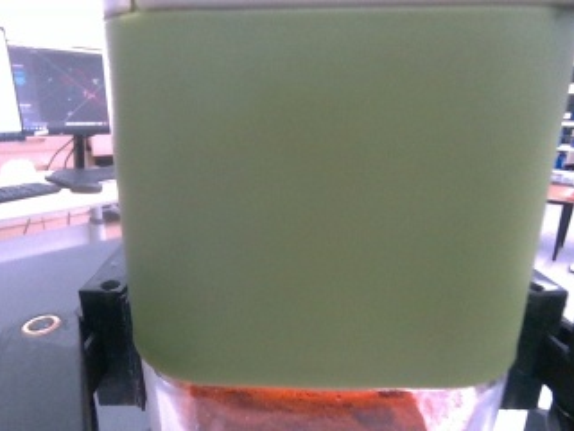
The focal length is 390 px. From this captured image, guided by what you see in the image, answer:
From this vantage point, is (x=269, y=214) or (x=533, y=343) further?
(x=533, y=343)

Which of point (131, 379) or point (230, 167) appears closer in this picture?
point (230, 167)

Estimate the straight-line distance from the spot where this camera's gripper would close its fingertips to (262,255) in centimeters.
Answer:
5.6

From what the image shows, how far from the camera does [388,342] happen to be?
0.06 m

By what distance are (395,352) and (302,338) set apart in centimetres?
1.5

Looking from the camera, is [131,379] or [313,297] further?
[131,379]

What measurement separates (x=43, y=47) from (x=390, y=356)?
165.4 cm

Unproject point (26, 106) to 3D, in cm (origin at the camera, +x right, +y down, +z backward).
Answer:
(-91.7, -38.2, -130.5)

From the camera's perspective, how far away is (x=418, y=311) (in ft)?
0.20

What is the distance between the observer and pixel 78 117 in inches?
56.53

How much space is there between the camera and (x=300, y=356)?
6.3cm

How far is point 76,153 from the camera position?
1575 mm

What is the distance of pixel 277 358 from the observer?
6.3 cm

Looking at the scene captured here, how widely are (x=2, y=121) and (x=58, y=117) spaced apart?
0.20 metres

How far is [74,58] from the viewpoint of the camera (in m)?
1.40

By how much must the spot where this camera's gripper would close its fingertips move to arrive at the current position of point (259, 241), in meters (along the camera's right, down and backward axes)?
(-0.007, -0.004, 0.056)

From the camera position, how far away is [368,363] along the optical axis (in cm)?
6.3

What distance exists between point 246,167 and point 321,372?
0.115 ft

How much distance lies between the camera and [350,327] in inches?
2.43

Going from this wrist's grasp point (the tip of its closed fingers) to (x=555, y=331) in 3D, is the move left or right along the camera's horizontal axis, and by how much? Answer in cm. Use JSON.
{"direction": "right", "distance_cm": 5.3}

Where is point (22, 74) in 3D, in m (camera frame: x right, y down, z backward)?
(-0.917, -0.489, -1.285)

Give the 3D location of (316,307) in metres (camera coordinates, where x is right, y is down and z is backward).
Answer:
(0.004, 0.014, -0.061)
